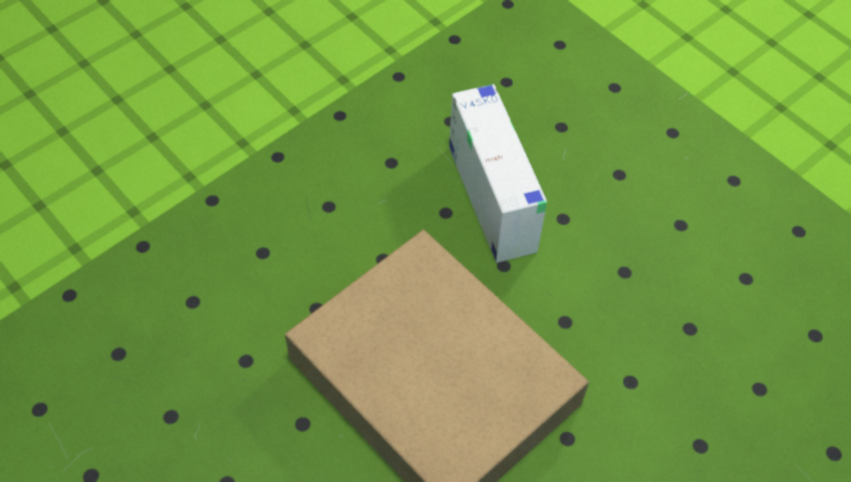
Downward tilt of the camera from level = 57°
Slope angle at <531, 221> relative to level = 90°
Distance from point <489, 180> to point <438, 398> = 0.124 m
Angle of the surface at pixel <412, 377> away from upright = 90°
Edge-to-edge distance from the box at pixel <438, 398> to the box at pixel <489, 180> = 0.028 m
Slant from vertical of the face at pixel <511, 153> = 90°
